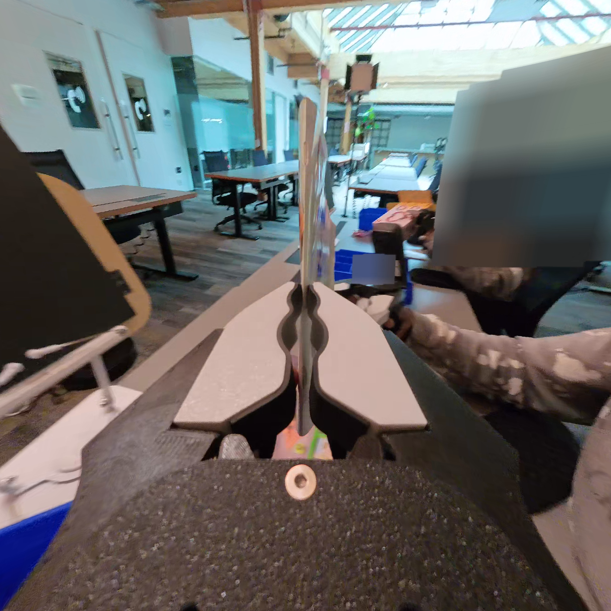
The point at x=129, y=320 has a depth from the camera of 39.5 cm.
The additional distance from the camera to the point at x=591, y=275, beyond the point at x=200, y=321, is 211.6 cm.
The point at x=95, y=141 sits 399.1 cm from the camera.
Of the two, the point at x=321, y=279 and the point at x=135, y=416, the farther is the point at x=321, y=279.
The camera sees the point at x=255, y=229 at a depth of 381.9 cm.
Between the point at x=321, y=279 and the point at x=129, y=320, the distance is 36.4 cm.
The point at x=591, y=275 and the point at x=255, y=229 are 407.8 cm apart.
